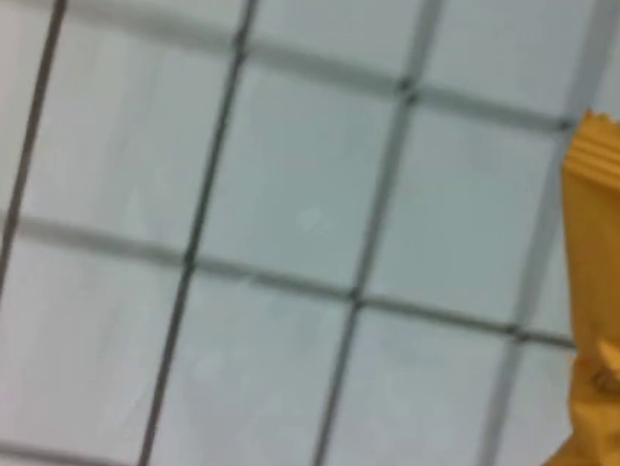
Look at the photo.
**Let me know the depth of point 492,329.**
Roughly 0.223 meters from the viewpoint.

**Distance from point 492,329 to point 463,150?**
It comes to 0.046 meters.

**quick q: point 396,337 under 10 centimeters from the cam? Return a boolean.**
False

